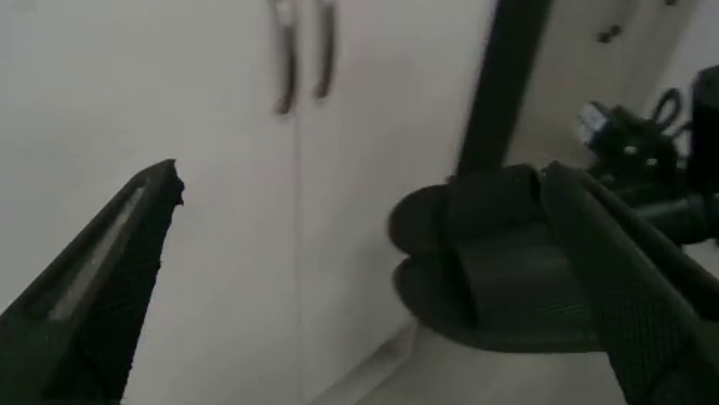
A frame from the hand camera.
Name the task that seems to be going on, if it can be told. Unclear; possibly reaching toward slippers
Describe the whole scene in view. A gripper's two dark jaws reach in from the left and right edges of a dim, blurry view. Behind them are white cabinet doors with a pair of dark handles, and a pair of dark slippers sits on the pale floor. More dark equipment and a looped cable are at the right edge.
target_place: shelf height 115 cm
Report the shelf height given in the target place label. The shelf height given is 115 cm.
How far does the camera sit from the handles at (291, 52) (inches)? about 9.9 inches
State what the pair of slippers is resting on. The slippers are on the pale floor, next to the white cabinet.
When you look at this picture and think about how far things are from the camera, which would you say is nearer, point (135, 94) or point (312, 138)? point (135, 94)
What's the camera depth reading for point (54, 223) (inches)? about 7.8 inches
